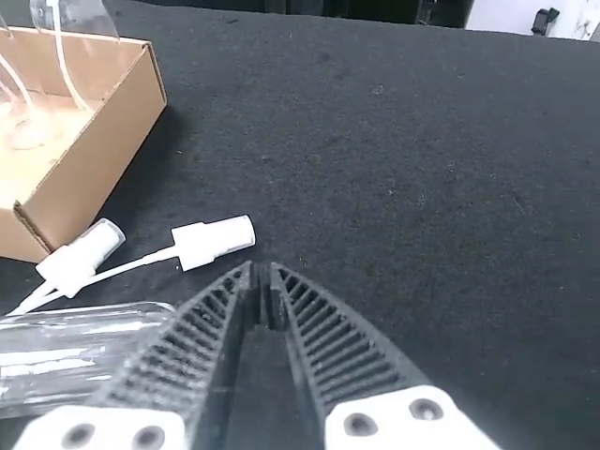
Question: whether the spot at <434, 344> is farther from the viewer than the black bench at <422, 141>
True or false?
Answer: false

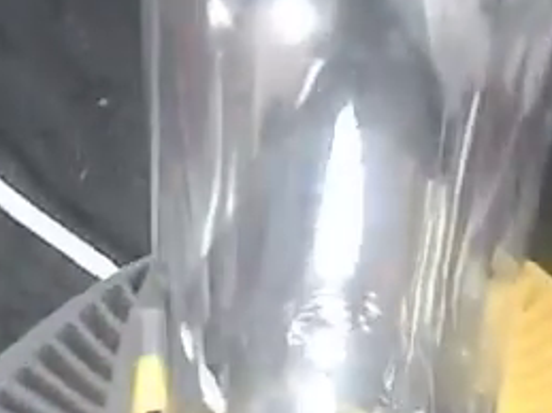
Question: whether the spot at <214, 348> is farther from the viewer than the spot at <30, 96>
True or false?
Answer: false

